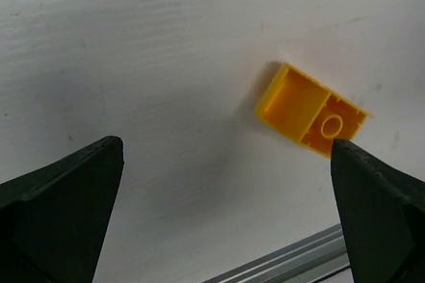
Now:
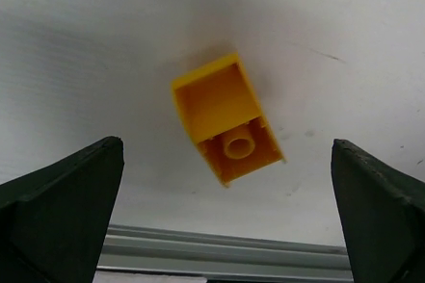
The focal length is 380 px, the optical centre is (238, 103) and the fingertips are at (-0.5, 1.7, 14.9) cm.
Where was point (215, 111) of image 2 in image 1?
[298, 111]
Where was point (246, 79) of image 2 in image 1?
[304, 74]
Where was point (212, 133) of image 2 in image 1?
[306, 128]
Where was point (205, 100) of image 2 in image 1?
[287, 108]
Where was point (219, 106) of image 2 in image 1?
[299, 106]
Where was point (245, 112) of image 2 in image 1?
[319, 98]
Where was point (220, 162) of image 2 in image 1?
[324, 145]
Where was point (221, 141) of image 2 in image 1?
[315, 129]
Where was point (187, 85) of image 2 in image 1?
[270, 107]
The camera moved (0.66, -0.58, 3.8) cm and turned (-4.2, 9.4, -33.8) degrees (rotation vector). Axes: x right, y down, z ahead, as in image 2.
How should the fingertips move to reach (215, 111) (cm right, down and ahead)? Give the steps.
In image 1: (298, 111)
Lens distortion: small
With the camera's turn undone = (298, 111) rotated by (4.2, -9.4, 33.8) degrees = (232, 99)
Disparity in x = 232 - 215 = 17 px
Pixels from centre = 232 - 238 = -6 px
Depth = (focal length · move right - pixels from centre · move ahead) / disparity = (380 · 0.66 - (-6) · 3.8) / 17 = (250.8 - (-22.8)) / 17 = 273.6 / 17 = 16.1 cm
Right of the camera = (x - centre x) · depth / focal length = (215 - 238) · 16.1 / 380 = -1.0 cm
Down from the camera = (y - centre y) · depth / focal length = (111 - 103) · 16.1 / 380 = 0.3 cm
Offset = (right, down, depth) - fingertips = (-1.0, 0.3, 16.1) - (-0.5, 1.7, 14.9) = (-0.5, -1.4, 1.2) cm
Between the fingers? no
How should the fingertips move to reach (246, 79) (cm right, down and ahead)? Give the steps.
In image 1: (304, 74)
Lens distortion: small
With the camera's turn undone = (304, 74) rotated by (4.2, -9.4, 33.8) degrees = (257, 72)
Disparity in x = 257 - 246 = 11 px
Pixels from centre = 257 - 238 = 19 px
Depth = (focal length · move right - pixels from centre · move ahead) / disparity = (380 · 0.66 - 19 · 3.8) / 11 = (250.8 - 72.2) / 11 = 178.6 / 11 = 16.2 cm
Right of the camera = (x - centre x) · depth / focal length = (246 - 238) · 16.2 / 380 = 0.3 cm
Down from the camera = (y - centre y) · depth / focal length = (79 - 103) · 16.2 / 380 = -1.0 cm
Offset = (right, down, depth) - fingertips = (0.3, -1.0, 16.2) - (-0.5, 1.7, 14.9) = (0.8, -2.7, 1.3) cm
Between the fingers? no
